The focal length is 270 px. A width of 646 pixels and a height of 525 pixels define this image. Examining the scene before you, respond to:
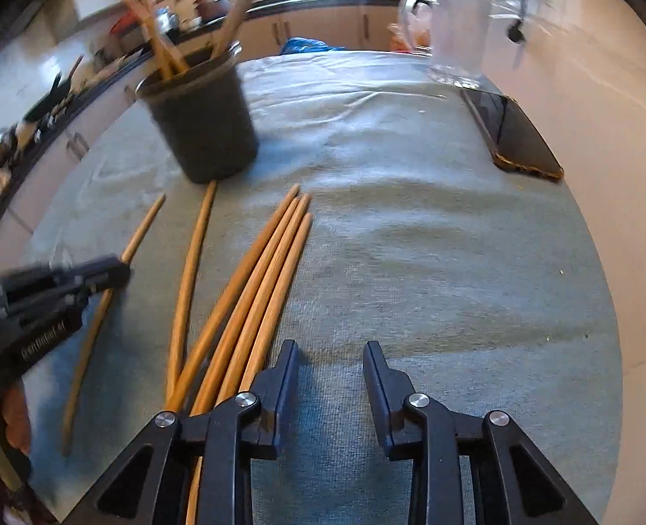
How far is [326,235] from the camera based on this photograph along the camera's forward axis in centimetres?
16.4

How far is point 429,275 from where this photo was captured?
14.3cm

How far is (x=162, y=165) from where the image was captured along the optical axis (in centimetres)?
23.6

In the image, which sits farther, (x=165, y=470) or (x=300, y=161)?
(x=300, y=161)

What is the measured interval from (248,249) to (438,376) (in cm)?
12.8

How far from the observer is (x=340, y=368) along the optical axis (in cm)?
12.2

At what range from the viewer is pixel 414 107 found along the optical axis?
240mm

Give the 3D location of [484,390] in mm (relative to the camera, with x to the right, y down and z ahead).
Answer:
(80, 62, 106)

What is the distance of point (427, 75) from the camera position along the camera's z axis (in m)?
0.295

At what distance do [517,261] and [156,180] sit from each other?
0.312 metres

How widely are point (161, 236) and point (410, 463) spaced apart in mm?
219

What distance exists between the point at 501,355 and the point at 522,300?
0.038 m

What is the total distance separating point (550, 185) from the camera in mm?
172

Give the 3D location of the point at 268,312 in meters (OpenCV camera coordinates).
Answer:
(-0.029, 0.026, 0.138)

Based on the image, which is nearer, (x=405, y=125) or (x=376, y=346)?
(x=376, y=346)

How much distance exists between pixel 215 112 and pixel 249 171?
0.060 metres

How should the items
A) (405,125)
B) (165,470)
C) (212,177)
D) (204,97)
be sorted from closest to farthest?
(165,470) < (204,97) < (212,177) < (405,125)

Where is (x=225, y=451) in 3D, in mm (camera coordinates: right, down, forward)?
(-25, 46, 52)

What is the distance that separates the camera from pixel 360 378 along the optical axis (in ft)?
0.390

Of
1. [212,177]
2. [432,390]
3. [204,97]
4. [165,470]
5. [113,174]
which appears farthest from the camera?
[113,174]

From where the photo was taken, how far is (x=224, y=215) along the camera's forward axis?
0.602 ft

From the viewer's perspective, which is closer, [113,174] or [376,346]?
[376,346]

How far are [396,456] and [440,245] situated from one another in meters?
0.123
